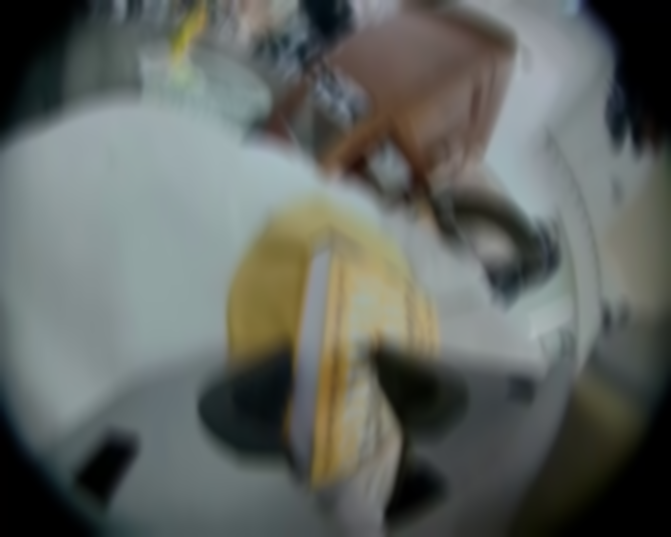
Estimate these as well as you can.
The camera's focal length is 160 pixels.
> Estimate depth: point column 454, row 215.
approximately 15.2 in
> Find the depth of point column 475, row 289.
approximately 13.7 in
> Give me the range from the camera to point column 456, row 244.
approximately 16.3 in
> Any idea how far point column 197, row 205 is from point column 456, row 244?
approximately 22.7 in
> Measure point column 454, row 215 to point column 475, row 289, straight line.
approximately 8.5 in
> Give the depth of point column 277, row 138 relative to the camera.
approximately 16.6 in
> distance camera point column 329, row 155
approximately 12.9 in
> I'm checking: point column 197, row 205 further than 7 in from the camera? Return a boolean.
false
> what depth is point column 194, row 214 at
approximately 4.2 in
